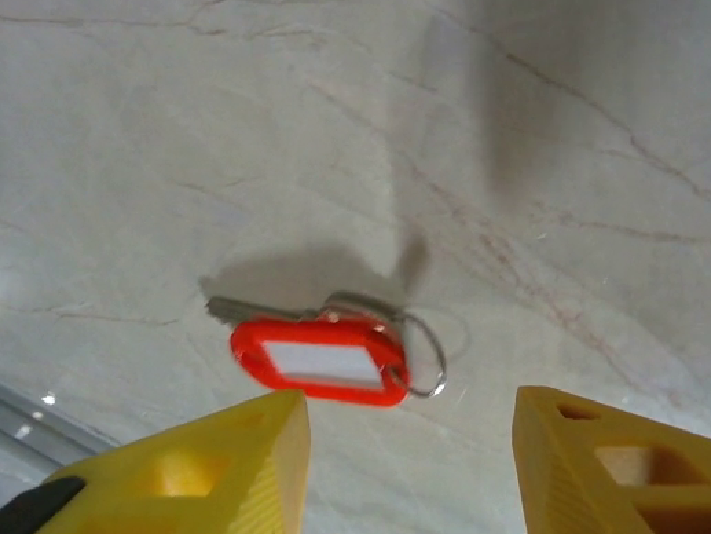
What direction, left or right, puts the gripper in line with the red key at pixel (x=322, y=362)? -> Left, that's it.
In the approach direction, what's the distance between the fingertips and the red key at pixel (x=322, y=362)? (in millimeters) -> 25 mm.
